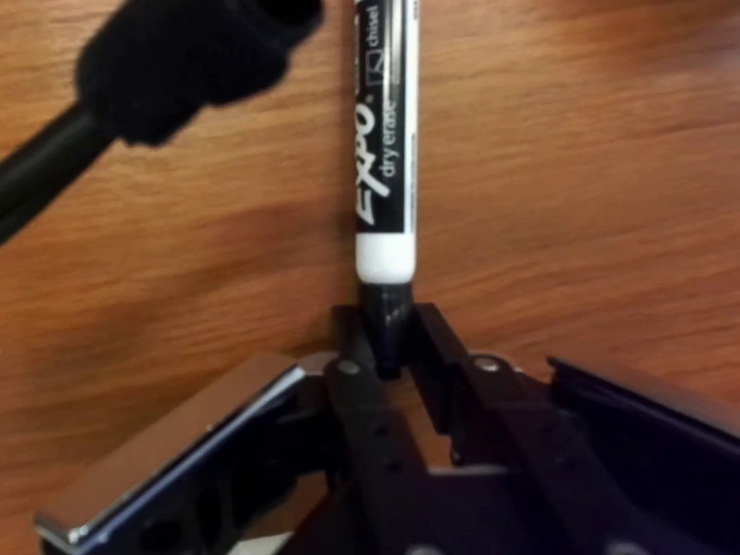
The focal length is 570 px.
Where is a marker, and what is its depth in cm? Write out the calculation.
Pixel: (384, 137)
Edge pixels: (356, 188), (415, 188)
Span in the image = 415 - 356 = 59 px
True span ≈ 1.6 cm
Distance = focal length * true span / span in the image = 570 * 1.6 / 59 = 15.5 cm
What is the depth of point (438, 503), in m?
0.081
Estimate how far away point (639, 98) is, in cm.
17.4
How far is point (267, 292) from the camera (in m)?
0.173
